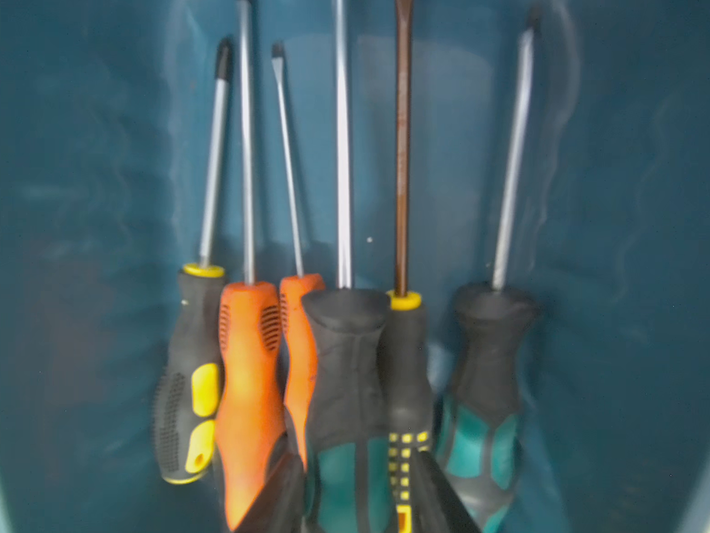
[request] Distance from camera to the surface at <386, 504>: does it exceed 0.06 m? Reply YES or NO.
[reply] YES.
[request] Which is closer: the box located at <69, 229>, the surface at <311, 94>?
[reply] The box located at <69, 229>.
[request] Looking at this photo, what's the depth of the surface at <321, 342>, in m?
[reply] About 0.091 m.
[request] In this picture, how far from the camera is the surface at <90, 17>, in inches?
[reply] About 3.2 in.
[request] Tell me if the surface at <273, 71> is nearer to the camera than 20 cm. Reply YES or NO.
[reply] YES.
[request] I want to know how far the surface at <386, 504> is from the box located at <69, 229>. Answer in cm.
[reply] About 11.3 cm.
